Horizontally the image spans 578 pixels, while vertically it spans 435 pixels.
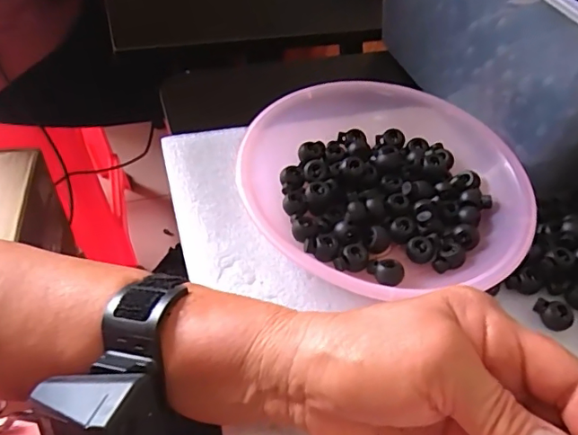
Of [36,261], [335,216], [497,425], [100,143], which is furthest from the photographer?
[100,143]

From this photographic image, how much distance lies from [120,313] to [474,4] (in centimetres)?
31.2

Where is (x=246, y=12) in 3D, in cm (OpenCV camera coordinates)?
(-5.3, -25.6, 64.4)

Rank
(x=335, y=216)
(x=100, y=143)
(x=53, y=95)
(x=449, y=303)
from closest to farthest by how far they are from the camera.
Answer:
(x=449, y=303) → (x=335, y=216) → (x=53, y=95) → (x=100, y=143)

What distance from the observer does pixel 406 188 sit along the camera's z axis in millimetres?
361

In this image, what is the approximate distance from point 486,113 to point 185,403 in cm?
29.3

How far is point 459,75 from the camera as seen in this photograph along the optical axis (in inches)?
16.34

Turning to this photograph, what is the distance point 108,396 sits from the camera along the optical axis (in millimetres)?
221

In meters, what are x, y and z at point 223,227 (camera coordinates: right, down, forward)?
(-0.044, 0.007, 0.346)

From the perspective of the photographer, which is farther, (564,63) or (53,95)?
(53,95)

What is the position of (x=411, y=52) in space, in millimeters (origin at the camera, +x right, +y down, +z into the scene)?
(113, -151, 474)

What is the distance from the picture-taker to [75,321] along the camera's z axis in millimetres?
267

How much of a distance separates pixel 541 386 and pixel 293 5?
562 millimetres

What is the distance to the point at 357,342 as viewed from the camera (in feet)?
0.69

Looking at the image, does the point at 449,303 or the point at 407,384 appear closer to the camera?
the point at 407,384

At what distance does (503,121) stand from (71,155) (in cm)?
73.3

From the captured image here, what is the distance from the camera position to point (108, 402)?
0.22 metres

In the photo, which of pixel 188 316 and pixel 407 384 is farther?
pixel 188 316

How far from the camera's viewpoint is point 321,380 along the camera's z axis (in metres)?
0.21

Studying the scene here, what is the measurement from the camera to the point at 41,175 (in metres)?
0.81

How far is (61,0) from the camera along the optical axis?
2.595ft

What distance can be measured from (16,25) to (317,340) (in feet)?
2.29
